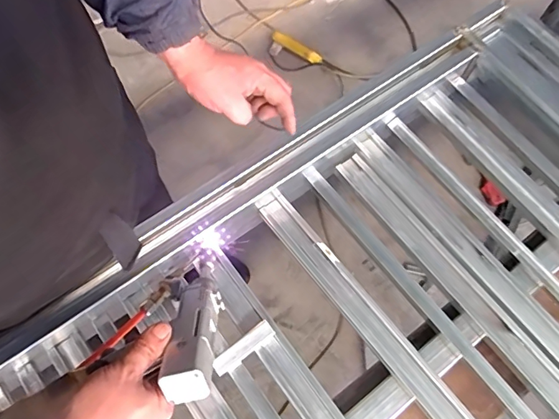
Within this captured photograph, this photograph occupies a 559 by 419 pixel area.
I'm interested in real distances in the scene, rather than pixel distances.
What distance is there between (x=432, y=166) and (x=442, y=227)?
0.095 metres

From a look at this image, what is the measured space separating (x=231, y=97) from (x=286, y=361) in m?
0.321

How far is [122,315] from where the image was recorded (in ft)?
1.981

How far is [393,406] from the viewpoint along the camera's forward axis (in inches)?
23.28

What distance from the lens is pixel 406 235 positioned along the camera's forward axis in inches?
25.89

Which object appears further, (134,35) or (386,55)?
(386,55)

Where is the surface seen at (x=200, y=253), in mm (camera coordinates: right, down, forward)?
(-103, 58, 630)

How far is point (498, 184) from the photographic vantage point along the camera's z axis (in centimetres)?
69.8

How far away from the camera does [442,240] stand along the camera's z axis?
656mm

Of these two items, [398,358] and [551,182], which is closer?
[398,358]

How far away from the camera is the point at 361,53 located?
1.714 metres

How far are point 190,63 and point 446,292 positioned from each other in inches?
16.85

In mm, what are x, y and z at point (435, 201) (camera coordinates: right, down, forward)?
(220, -11, 681)

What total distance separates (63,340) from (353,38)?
4.872 feet

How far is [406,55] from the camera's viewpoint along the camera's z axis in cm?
166.8

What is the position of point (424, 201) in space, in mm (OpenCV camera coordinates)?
(204, -11, 680)

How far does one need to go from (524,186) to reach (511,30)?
0.262m

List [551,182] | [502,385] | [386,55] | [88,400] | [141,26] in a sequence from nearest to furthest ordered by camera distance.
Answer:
[88,400] → [141,26] → [502,385] → [551,182] → [386,55]

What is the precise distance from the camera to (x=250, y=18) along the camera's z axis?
171.8 centimetres

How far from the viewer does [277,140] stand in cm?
153.4

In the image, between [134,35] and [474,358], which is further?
[474,358]

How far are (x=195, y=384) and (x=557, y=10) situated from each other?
84.5 centimetres

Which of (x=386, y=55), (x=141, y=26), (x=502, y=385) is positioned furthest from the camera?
(x=386, y=55)
